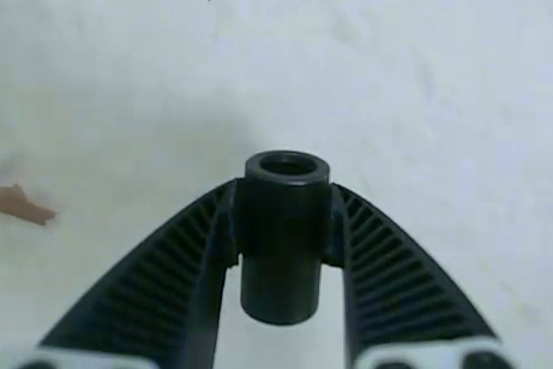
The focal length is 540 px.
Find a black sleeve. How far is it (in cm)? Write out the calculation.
Location: (284, 242)
Opposite edges: (284, 152), (284, 325)
Size in pixels = 325 - 152 = 173 px
Actual size ~ 4.1 cm
Depth = focal length * actual size / size in pixels = 540 * 4.1 / 173 = 12.8 cm
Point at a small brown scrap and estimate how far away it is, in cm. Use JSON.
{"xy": [8, 204], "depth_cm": 15.8}
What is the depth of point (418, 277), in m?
0.097
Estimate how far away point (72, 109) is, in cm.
15.5
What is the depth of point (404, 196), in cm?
16.8
